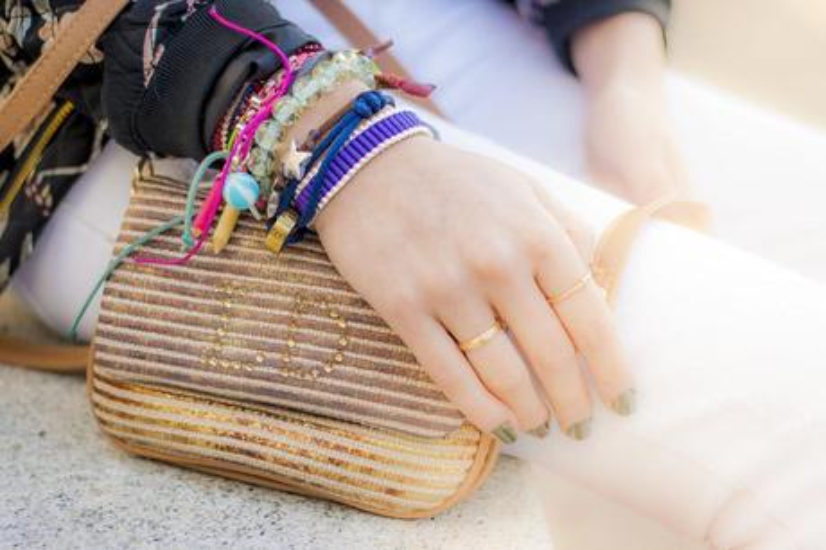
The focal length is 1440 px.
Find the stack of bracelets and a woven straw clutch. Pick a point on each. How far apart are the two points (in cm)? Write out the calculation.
Stack of bracelets: pixel (279, 159), depth: about 55.2 cm
Woven straw clutch: pixel (272, 372), depth: about 54.9 cm
Difference across the image: about 8.2 cm
Depth difference = 55.2 - 54.9 = 0.3 cm
Distance = sqrt(difference across the image^2 + depth difference^2) = sqrt(8.2^2 + 0.3^2) = 8.2 cm
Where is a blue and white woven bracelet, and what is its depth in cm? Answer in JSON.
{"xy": [360, 155], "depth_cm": 53.8}
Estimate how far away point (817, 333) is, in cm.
52.8
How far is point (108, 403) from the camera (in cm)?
58.6
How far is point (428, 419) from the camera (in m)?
0.537
